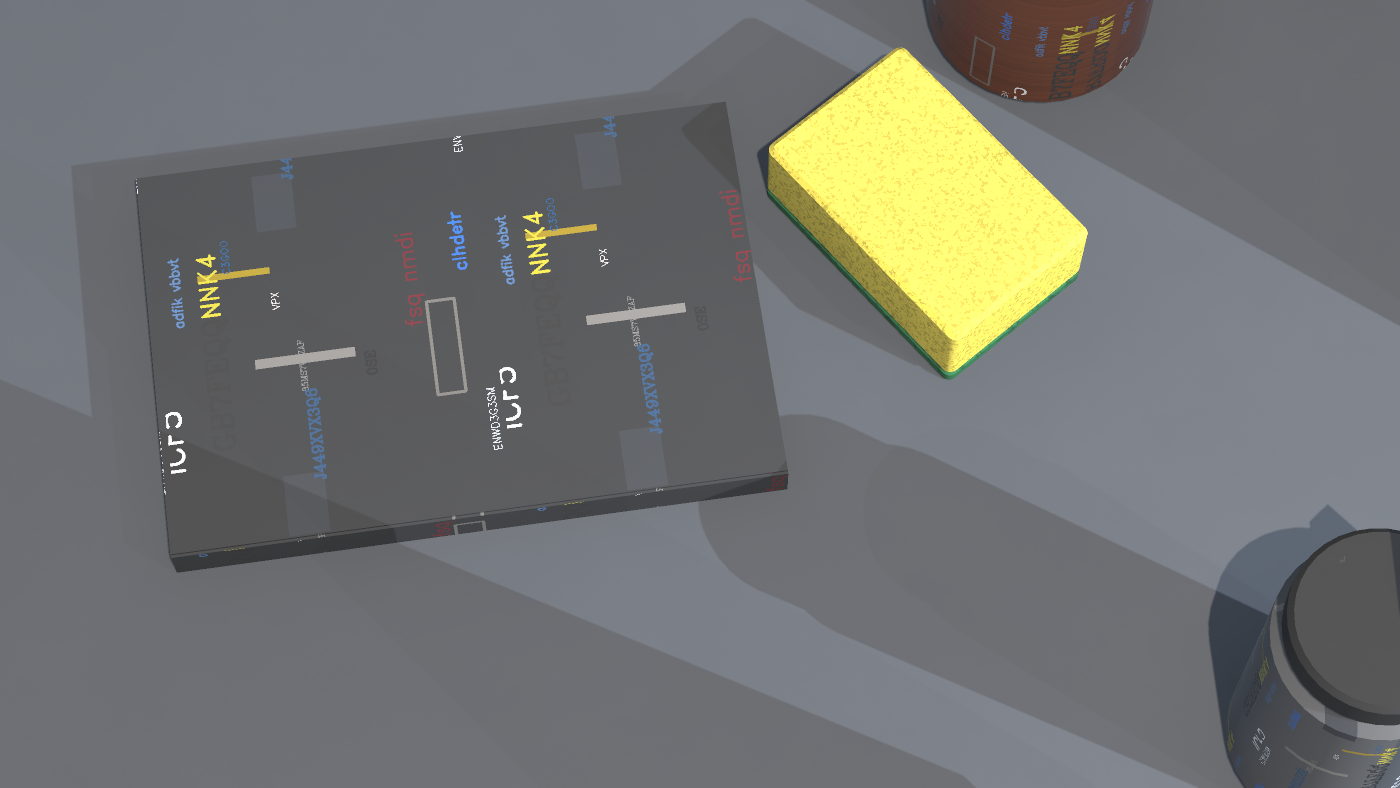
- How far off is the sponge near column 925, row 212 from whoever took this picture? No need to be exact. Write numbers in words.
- One hundred twenty-five centimetres
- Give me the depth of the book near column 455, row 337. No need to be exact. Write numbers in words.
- One hundred twenty-six centimetres
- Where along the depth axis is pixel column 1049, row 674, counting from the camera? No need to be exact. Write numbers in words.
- One hundred twenty-two centimetres
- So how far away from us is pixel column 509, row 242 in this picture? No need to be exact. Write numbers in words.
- One hundred twenty-seven centimetres
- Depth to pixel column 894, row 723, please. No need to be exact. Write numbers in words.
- One hundred twenty-one centimetres
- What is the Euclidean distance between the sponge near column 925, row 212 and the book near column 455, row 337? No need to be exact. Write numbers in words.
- Eighteen centimetres
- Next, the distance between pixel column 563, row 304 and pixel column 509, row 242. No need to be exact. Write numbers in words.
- Three centimetres
